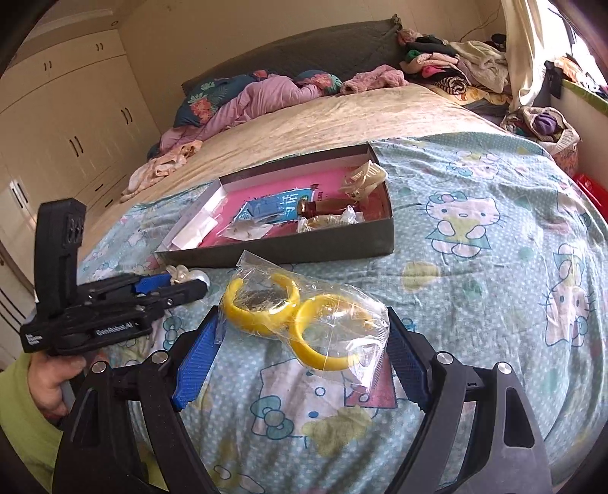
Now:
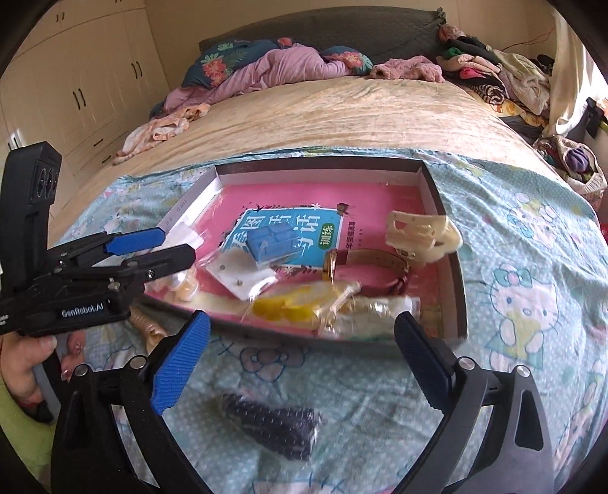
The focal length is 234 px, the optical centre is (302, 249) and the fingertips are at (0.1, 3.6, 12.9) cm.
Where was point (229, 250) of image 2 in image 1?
[237, 222]
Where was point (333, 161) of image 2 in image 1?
[306, 158]
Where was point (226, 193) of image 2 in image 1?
[230, 196]
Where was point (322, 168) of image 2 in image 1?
[298, 164]
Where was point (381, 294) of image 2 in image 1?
[336, 214]
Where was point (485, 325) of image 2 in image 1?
[424, 226]
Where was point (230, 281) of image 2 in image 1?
[242, 236]
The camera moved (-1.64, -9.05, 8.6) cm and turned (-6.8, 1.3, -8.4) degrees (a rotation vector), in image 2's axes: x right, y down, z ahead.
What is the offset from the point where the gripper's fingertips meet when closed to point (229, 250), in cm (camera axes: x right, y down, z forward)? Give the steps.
In image 1: (237, 222)
Lens distortion: small
Corrected for the turn = (237, 222) rotated by (6.8, -1.3, 8.4) degrees = (237, 183)
Parallax in y = 183 - 250 = -67 px
Pixels from centre = 183 - 249 = -66 px
Depth = (focal length * move down - pixels from centre * move ahead) / parallax = (234 * (-9.05) - (-66) * 8.6) / (-67) = (-2117.7 - (-567.6)) / (-67) = -1550.1 / (-67) = 23.1 cm
Right of the camera ≈ -7.4 cm
Down from the camera ≈ 0.1 cm
From the fingertips = (right, down, depth) - fingertips = (-7.4, 0.1, 23.1) - (0.1, 3.6, 12.9) = (-7.5, -3.5, 10.2) cm
Between the fingers? no
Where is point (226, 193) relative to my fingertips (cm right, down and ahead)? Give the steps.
In image 1: (230, 196)
Lens distortion: small
Corrected for the turn = (230, 196) rotated by (6.8, -1.3, 8.4) degrees = (232, 154)
Parallax in y = 154 - 193 = -39 px
Pixels from centre = 154 - 249 = -95 px
Depth = (focal length * move down - pixels from centre * move ahead) / parallax = (234 * (-9.05) - (-95) * 8.6) / (-39) = (-2117.7 - (-817)) / (-39) = -1300.7 / (-39) = 33.4 cm
Right of the camera ≈ -11.4 cm
Down from the camera ≈ -8.4 cm
From the fingertips = (right, down, depth) - fingertips = (-11.4, -8.4, 33.4) - (0.1, 3.6, 12.9) = (-11.5, -12.0, 20.5) cm
Between the fingers? no
